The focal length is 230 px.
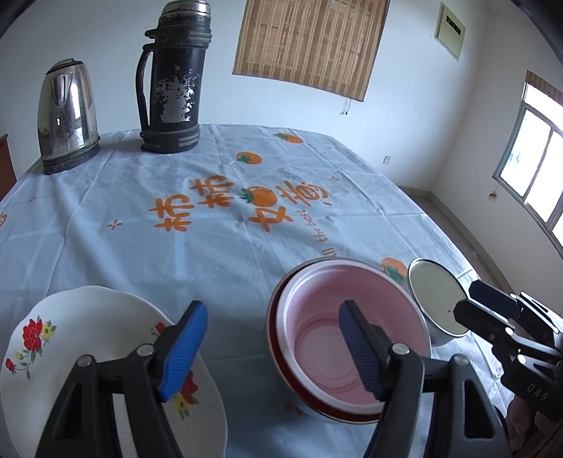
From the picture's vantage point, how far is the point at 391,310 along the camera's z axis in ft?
0.533

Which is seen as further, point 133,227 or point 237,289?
point 133,227

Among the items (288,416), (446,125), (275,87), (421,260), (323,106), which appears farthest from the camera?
(446,125)

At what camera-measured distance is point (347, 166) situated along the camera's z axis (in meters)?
0.540

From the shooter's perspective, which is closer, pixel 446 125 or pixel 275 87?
pixel 275 87

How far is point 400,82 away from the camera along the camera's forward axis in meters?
1.698

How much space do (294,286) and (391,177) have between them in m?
2.769

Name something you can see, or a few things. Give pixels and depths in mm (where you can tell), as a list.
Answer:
- flowered plate (74, 344)
- tall black flask (174, 76): 313 mm
- red-rimmed bowl (275, 344): 113 mm
- steel kettle (68, 113)
- pink bowl (321, 344): 166 mm
- bench (167, 259): 212 mm

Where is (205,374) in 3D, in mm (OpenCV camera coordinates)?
(-43, 82, 105)

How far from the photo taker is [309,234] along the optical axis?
0.957 ft

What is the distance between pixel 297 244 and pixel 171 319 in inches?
6.53

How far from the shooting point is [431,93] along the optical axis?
5.975 ft

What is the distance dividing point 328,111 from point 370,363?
6.712 ft

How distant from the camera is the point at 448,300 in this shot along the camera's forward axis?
0.714 feet

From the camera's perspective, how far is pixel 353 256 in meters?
0.279

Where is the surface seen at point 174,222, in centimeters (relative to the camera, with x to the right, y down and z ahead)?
(-12.9, -1.0, 25.7)

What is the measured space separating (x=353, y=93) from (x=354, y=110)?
0.170 meters

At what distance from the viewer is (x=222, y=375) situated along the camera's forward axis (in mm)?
140
